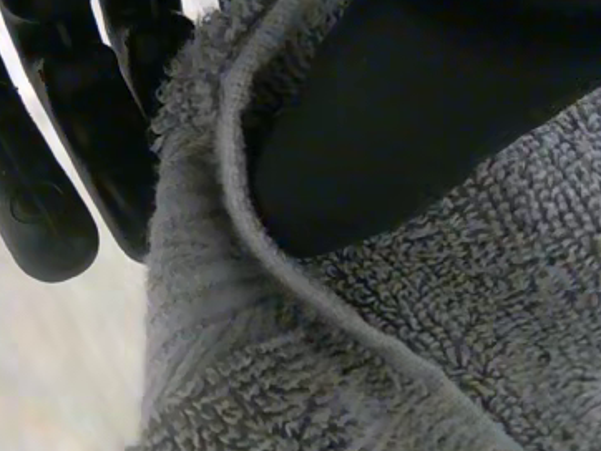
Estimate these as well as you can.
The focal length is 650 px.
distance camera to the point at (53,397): 515 millimetres
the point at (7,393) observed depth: 509 millimetres
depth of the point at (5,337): 518 millimetres
